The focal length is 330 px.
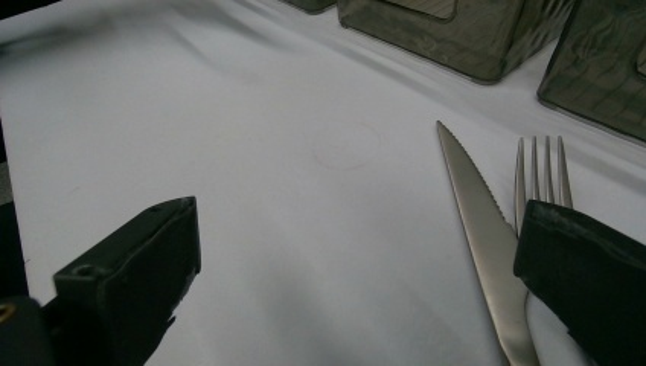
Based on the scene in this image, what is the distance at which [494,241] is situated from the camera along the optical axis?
5.61 inches

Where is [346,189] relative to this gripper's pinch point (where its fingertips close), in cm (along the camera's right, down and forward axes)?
(0.4, -0.5, 6.2)

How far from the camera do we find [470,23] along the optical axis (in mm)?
192

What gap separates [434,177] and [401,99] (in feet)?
0.214

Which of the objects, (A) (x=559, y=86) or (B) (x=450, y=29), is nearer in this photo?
(A) (x=559, y=86)

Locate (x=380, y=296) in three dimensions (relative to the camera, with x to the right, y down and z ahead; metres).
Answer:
(0.024, 0.047, 0.138)

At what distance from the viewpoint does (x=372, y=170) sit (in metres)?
0.180

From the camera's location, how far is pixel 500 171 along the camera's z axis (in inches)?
6.52

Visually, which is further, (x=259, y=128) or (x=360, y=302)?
(x=259, y=128)

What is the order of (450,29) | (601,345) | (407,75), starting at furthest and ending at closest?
1. (407,75)
2. (450,29)
3. (601,345)

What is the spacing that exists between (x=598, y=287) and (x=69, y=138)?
1.002ft

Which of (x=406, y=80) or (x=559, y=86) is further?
(x=406, y=80)

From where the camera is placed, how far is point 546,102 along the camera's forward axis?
7.45 inches

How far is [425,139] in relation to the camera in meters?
0.187

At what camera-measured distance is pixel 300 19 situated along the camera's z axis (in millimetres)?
302

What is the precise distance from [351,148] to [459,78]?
0.297ft

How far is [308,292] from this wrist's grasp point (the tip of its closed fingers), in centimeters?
5.2

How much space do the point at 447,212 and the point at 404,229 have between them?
2.2cm

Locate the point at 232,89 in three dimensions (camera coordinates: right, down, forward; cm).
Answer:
(-6.8, -7.1, 24.9)

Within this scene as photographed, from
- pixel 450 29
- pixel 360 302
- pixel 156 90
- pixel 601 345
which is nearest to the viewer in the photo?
pixel 601 345

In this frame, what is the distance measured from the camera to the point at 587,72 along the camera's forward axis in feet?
0.542

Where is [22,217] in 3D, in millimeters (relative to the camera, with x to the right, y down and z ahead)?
(-182, 21, 199)

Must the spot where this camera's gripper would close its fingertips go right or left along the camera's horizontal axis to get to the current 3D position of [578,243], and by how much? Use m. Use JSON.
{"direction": "right", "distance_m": 0.046}

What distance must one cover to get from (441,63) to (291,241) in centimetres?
16.0

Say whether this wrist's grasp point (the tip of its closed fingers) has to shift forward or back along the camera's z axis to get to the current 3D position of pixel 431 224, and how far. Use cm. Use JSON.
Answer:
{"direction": "forward", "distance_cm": 4.2}

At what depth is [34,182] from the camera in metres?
0.219

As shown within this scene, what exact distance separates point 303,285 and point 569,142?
153mm
